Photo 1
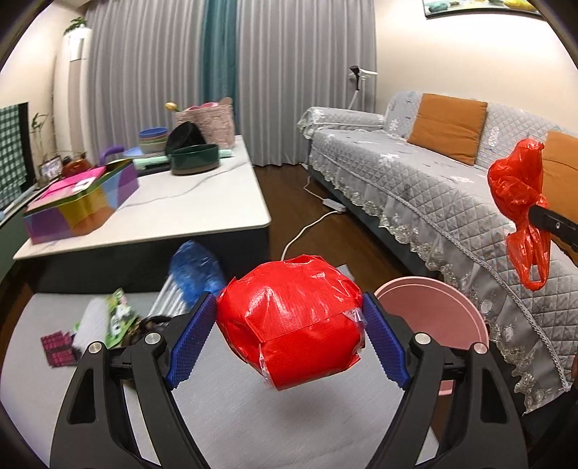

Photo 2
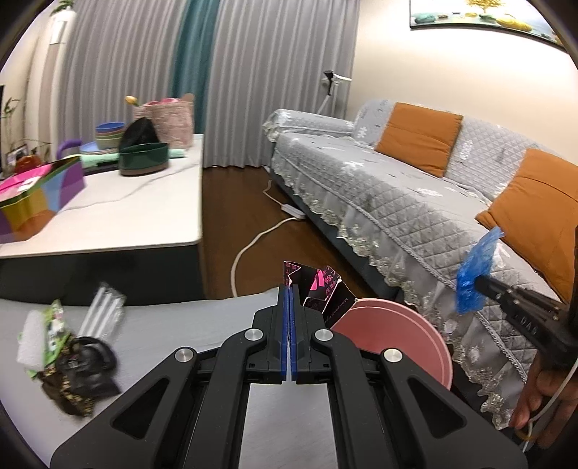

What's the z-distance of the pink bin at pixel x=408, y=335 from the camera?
about 35.4 centimeters
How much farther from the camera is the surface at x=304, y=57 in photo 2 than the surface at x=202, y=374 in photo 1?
143.5 centimeters
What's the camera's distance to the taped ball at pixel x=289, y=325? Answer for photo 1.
about 9.6 centimeters
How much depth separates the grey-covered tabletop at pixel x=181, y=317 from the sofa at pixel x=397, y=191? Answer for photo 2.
about 33.6 centimeters
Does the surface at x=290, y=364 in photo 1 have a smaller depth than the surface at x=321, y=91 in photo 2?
yes
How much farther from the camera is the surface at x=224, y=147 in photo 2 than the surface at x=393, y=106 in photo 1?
43.3 centimeters
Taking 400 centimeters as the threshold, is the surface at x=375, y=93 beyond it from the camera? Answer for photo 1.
no
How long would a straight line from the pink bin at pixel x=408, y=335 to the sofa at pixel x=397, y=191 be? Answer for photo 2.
about 40.7 centimeters
